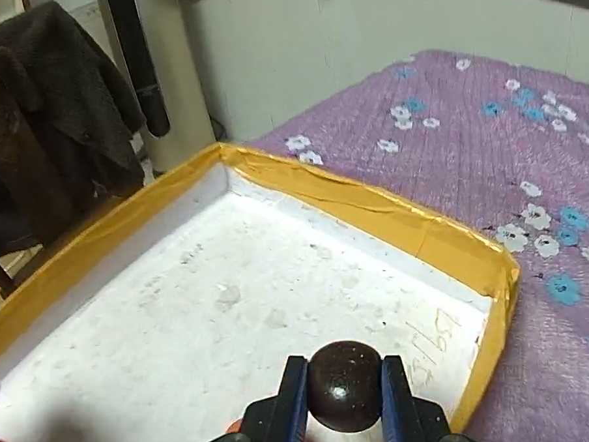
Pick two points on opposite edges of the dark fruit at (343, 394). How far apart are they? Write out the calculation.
Physical size ≈ 2.7 cm
Edges: (343, 432), (345, 341)
Apparent size = sqrt((345 - 343)^2 + (432 - 341)^2) = 91 px
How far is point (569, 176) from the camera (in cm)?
27.6
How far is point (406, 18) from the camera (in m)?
1.070
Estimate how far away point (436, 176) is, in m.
0.298
